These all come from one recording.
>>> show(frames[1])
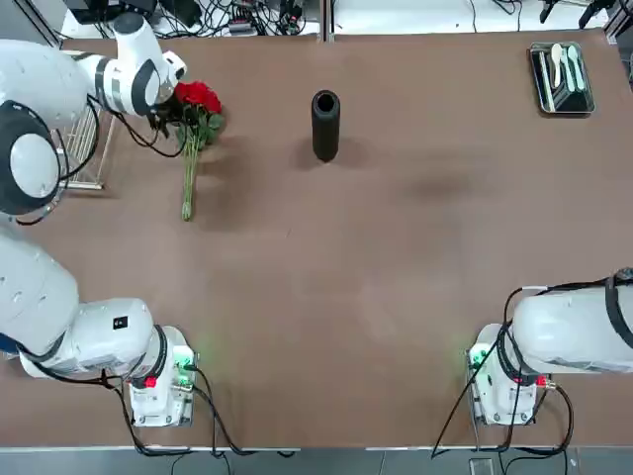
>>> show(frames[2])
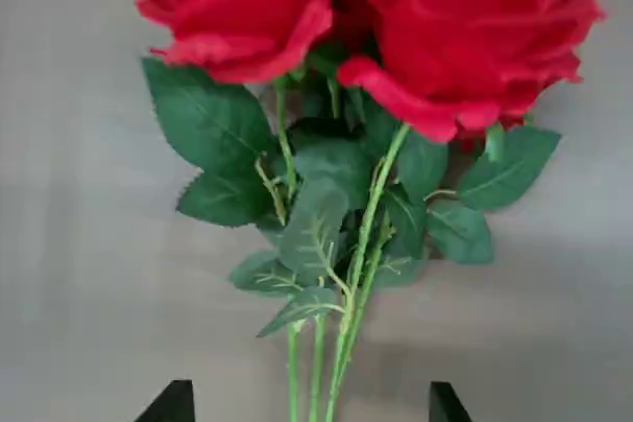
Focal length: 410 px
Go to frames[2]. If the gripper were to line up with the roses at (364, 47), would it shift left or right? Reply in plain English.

Relative to the end effector, the roses at (364, 47) falls on the right.

